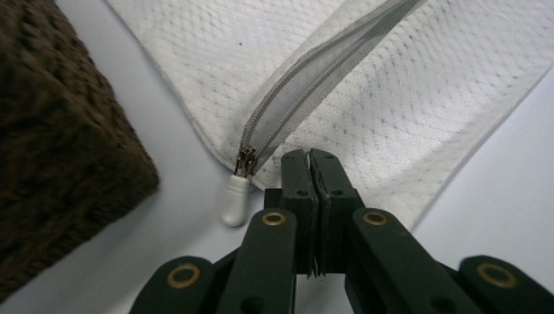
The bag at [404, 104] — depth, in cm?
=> Roughly 11.9 cm.
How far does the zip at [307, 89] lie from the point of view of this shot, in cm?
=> Roughly 11.9 cm.
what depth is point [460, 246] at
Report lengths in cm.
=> Roughly 10.4 cm.
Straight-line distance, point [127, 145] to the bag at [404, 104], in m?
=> Roughly 0.111 m.
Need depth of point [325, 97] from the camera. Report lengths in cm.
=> Roughly 11.7 cm.
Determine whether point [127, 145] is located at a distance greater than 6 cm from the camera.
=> Yes.
